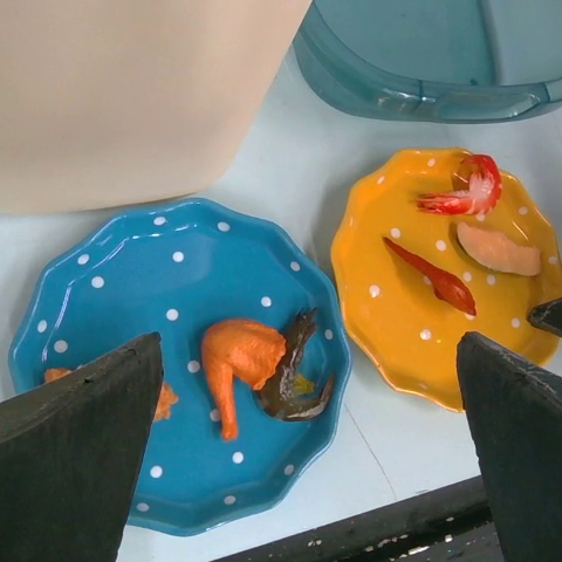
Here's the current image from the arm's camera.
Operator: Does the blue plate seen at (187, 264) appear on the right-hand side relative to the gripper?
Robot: No.
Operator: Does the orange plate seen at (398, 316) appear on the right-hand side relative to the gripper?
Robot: Yes.
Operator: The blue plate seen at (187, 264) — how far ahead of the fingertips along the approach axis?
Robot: Something like 13.9 centimetres.
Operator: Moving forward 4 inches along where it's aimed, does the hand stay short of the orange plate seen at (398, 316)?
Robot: Yes.
